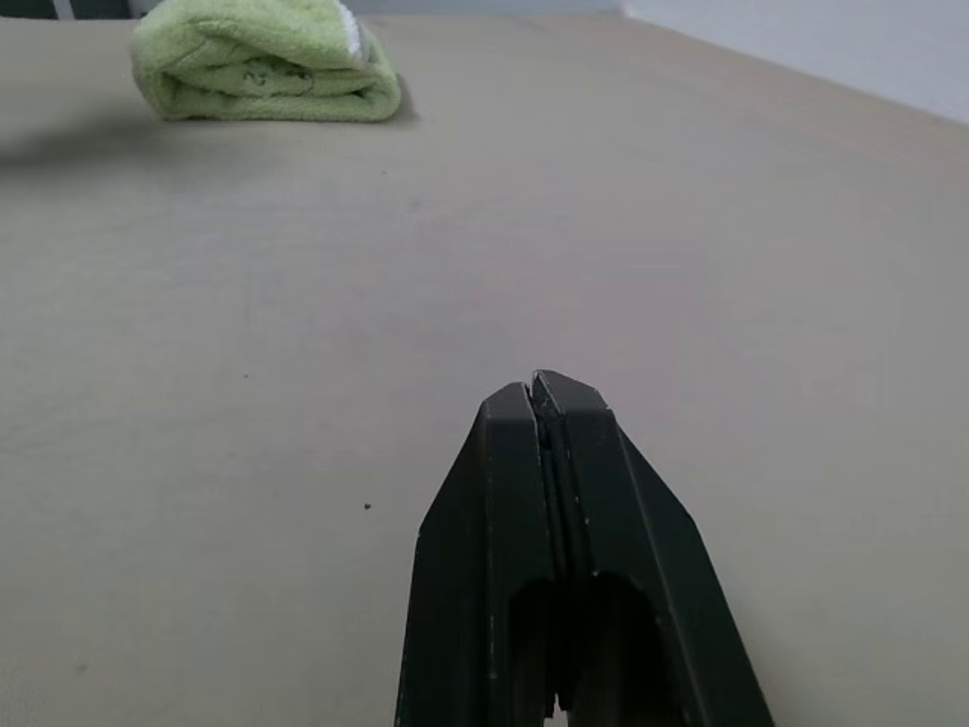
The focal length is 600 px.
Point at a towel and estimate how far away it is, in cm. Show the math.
Pixel: (209, 59)
Edges: (133, 60), (388, 60)
Span in pixels = 388 − 133 = 255 px
Real span ≈ 14.3 cm
Distance = focal length × real span ÷ span in pixels = 600 × 14.3 ÷ 255 = 33.6 cm
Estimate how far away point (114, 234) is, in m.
0.247
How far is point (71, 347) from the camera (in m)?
0.191
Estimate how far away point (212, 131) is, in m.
0.352
